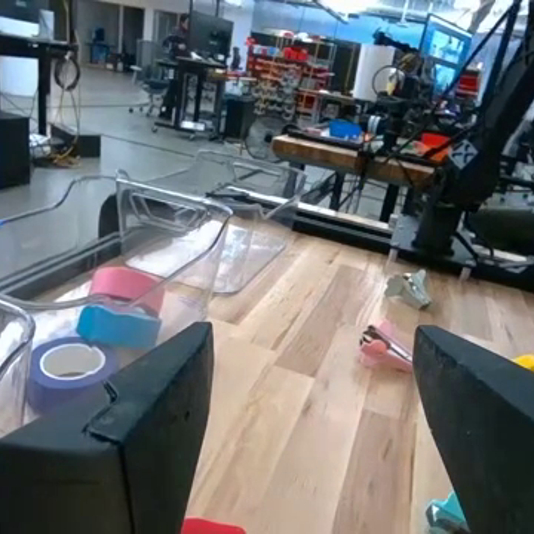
> If you stood in front of the camera looking at it, would the pink stapler remover be on your left?
(1) no (2) yes
2
> In a horizontally flipped copy of this photo, which side of the purple tape roll located at (73,364) would the pink stapler remover be on: right or left?
(1) left (2) right
1
> In a per-half count of items, which half's total, left or right, does the purple tape roll located at (73,364) add to?
(1) right (2) left
2
